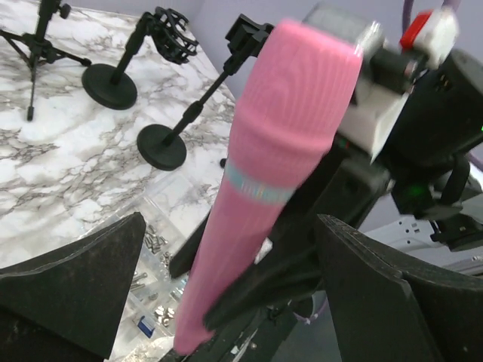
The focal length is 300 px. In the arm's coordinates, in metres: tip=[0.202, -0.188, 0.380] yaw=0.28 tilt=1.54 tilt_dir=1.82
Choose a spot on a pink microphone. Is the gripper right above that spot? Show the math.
Pink microphone: pixel (292, 105)
Where the gripper would land: (230, 221)
Gap right in the image: about -0.018 m (measured parallel to the ground, though from here the point appears right of the landing spot)
Gap up in the image: about 0.016 m
Image right, in the arm's axes = (cos(yaw), sin(yaw)) = (cos(0.28), sin(0.28)) = (0.961, 0.276)
Image up, in the arm's axes = (-sin(yaw), cos(yaw)) = (-0.276, 0.961)
Move = gap right * image right + gap up * image up = -0.018 * (0.961, 0.276) + 0.016 * (-0.276, 0.961) = (-0.022, 0.010) m
Goal = tip + move = (0.202, -0.188) + (-0.022, 0.010) = (0.180, -0.178) m
Distance to move = sqrt((-0.022)^2 + 0.010^2) = 0.024 m
Lined up (within 0.02 m)? 0.024 >= 0.02, so no
